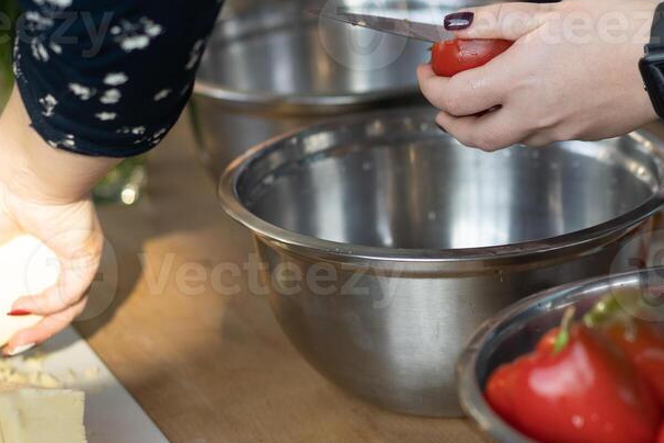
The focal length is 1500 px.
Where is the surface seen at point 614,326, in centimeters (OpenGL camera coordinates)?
(17, -6, -87)

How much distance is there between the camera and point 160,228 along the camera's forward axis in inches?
60.3

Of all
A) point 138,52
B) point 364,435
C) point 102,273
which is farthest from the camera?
point 102,273

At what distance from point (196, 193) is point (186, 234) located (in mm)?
113

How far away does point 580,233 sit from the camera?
1.07m

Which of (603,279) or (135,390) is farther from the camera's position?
(135,390)

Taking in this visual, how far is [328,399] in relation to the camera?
118cm

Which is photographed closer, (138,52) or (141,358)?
(138,52)

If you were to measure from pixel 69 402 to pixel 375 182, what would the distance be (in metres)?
0.44

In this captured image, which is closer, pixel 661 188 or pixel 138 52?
pixel 138 52

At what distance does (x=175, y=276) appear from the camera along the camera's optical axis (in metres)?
1.42

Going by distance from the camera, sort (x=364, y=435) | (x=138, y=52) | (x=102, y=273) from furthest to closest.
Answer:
(x=102, y=273)
(x=364, y=435)
(x=138, y=52)

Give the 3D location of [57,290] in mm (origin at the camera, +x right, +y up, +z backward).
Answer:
(-210, -53, -1167)

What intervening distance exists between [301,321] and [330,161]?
221 mm

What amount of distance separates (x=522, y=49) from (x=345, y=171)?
287 mm

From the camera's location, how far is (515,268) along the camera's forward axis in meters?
1.06

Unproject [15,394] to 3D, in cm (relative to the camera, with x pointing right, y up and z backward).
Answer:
(-20, -11, -97)

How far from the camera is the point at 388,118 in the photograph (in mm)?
1333

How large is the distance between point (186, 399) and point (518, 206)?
0.35 metres

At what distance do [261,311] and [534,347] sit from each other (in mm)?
443

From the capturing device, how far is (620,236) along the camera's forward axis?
1098 mm

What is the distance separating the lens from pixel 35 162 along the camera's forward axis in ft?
3.45

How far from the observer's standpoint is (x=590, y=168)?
1.29m
